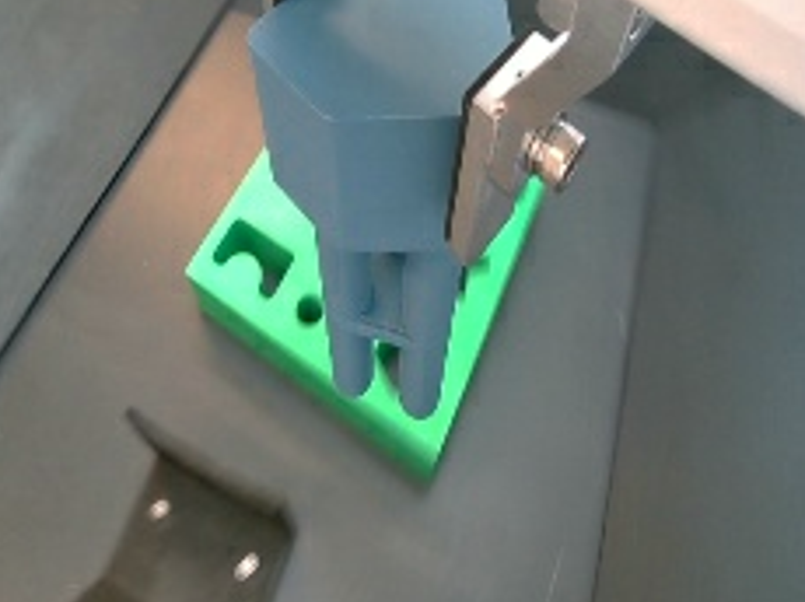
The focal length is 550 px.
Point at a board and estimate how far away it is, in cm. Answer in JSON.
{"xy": [271, 264], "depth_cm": 48.5}
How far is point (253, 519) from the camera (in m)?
0.405
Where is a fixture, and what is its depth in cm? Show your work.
Pixel: (173, 561)
Edges: (122, 540), (275, 590)
Apparent span = sqrt((275 - 122)**2 + (590 - 540)**2) = 161 px
Physical span ~ 11.8 cm
Distance = focal length * physical span / apparent span = 550 * 11.8 / 161 = 40.3 cm
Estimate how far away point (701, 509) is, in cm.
35.2
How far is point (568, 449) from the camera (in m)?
0.427
